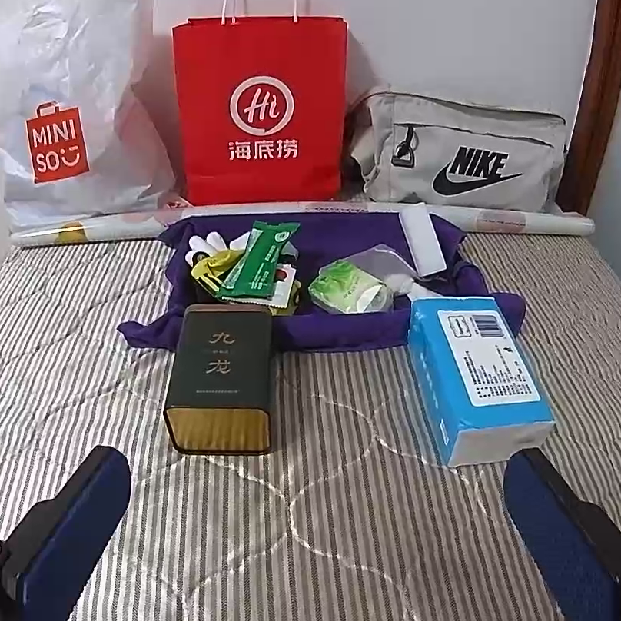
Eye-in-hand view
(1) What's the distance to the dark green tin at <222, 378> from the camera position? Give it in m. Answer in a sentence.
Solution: Seen from the camera, the dark green tin at <222, 378> lies at a depth of 0.354 metres.
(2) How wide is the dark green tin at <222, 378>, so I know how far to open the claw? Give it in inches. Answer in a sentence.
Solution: The dark green tin at <222, 378> has a width of 3.2 inches.
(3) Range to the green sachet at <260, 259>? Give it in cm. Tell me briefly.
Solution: The green sachet at <260, 259> sits 49.6 centimetres from the camera.
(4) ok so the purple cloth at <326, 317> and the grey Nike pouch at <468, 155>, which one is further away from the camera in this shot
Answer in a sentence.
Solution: In this photo, of the purple cloth at <326, 317> and the grey Nike pouch at <468, 155>, the more distant one is the grey Nike pouch.
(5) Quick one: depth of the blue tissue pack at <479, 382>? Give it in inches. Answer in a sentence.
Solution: In camera coordinates, the blue tissue pack at <479, 382> has a depth of 14.5 inches.
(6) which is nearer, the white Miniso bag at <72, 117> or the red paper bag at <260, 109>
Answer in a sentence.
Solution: Measured from the camera, the closer of the white Miniso bag at <72, 117> and the red paper bag at <260, 109> is the white Miniso bag.
